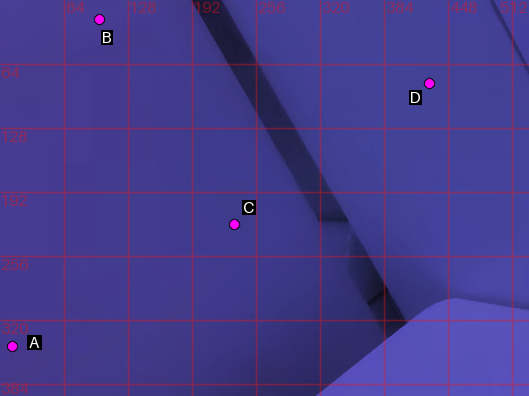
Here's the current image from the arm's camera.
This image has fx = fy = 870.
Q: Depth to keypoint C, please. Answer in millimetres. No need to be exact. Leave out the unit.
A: 893
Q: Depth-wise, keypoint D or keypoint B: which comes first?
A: keypoint D
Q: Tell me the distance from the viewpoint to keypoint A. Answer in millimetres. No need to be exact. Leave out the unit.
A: 807
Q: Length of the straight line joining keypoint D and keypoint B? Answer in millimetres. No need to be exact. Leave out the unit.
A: 348
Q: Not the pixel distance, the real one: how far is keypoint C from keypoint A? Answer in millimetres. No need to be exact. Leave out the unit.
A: 231
